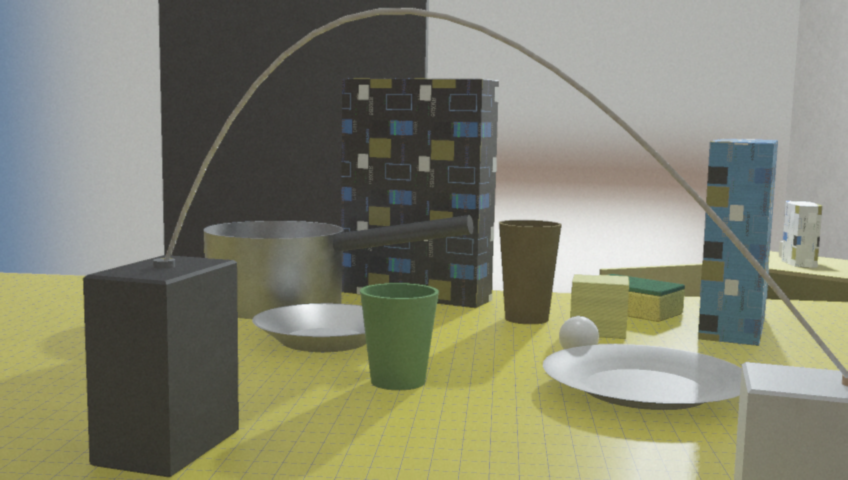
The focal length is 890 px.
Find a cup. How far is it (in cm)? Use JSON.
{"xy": [398, 333], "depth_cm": 75.8}
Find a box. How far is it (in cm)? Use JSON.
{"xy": [749, 221], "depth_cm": 93.5}
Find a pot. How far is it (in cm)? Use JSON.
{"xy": [304, 259], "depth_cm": 102.8}
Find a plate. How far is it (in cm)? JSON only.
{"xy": [315, 325], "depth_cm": 97.7}
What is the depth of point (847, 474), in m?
0.473
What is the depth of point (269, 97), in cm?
280.0
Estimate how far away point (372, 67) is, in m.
2.758
